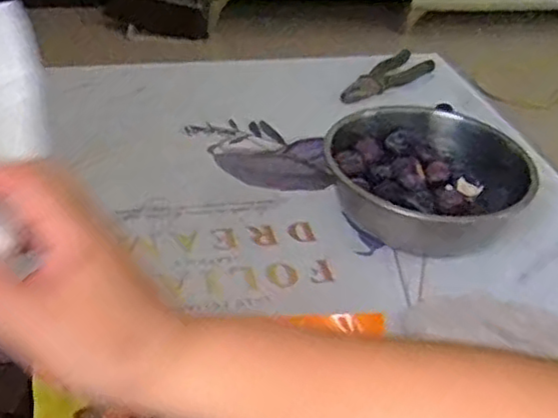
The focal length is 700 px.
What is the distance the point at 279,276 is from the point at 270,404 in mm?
399

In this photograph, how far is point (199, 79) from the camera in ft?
3.88

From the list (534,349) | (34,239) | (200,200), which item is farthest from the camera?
(200,200)

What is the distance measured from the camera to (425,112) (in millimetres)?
839

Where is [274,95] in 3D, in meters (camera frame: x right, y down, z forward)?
(-0.007, -0.190, 1.174)

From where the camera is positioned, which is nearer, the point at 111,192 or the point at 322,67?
the point at 111,192

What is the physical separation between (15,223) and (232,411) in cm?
12.2

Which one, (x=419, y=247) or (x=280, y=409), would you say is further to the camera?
(x=419, y=247)

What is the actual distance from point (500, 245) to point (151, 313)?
517mm

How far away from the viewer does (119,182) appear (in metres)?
0.84

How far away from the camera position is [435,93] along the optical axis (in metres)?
1.15

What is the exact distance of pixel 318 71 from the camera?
3.738 ft

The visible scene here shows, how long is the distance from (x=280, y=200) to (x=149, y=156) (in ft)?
0.60

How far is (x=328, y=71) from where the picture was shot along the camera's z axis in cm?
113.7

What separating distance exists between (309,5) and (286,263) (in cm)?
231.6

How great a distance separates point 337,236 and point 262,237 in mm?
79

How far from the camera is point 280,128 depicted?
47.65 inches

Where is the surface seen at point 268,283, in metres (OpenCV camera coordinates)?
(-0.010, 0.073, 0.692)

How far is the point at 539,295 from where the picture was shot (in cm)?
71.2

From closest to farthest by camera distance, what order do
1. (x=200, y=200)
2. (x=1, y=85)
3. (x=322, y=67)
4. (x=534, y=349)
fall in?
(x=1, y=85) → (x=534, y=349) → (x=200, y=200) → (x=322, y=67)

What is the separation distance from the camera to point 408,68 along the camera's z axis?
1.15 m

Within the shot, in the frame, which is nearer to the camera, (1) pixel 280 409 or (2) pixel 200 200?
(1) pixel 280 409

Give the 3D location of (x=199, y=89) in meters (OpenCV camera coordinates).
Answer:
(-0.135, -0.204, 1.191)
